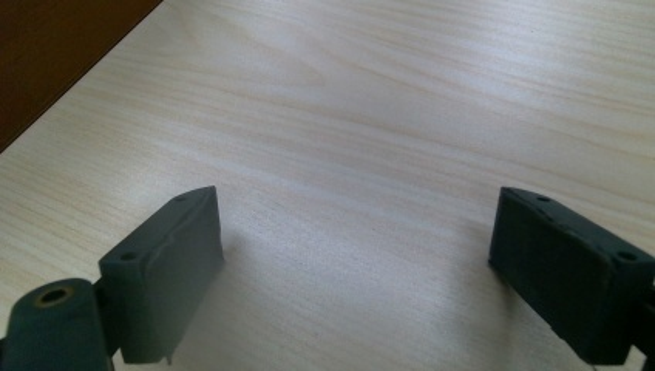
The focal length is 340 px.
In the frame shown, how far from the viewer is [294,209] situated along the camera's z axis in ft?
0.370

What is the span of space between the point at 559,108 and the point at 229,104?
0.427ft

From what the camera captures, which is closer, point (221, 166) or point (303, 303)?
point (303, 303)

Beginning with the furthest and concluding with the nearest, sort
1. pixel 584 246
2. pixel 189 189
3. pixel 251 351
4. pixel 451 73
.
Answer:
1. pixel 451 73
2. pixel 189 189
3. pixel 251 351
4. pixel 584 246

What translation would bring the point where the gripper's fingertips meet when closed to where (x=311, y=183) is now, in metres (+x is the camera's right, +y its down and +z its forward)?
(-0.014, -0.007, 0.005)

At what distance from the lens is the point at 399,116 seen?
130mm

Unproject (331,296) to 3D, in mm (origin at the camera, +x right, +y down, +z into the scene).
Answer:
(1, 33, 100)

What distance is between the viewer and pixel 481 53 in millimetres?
144

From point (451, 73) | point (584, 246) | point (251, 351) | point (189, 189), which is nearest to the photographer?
point (584, 246)

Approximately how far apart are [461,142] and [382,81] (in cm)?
4.1

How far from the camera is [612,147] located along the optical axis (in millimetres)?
122

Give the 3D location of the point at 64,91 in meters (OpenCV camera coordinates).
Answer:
(-0.109, -0.038, 0.138)

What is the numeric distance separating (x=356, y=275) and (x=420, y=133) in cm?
5.9

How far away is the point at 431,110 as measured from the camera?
0.131m

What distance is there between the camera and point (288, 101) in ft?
0.440

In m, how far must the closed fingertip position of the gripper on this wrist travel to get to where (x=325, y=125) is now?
0.035

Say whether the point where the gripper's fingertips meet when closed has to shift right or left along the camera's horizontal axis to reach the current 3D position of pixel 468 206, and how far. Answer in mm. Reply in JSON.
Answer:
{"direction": "right", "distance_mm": 39}

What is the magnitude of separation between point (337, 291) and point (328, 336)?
0.042ft

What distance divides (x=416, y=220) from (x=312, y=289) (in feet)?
0.132

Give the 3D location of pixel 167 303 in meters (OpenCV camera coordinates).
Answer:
(-0.029, 0.022, 0.062)

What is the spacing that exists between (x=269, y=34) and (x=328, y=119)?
2.17 inches

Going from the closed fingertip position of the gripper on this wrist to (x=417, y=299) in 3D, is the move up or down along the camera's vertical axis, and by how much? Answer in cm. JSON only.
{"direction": "down", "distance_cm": 2.7}

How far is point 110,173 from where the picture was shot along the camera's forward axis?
0.120 meters

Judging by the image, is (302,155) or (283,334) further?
(302,155)

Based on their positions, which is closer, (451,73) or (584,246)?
(584,246)

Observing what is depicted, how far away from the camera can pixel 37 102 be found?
0.431ft

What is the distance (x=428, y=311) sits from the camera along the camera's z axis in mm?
98
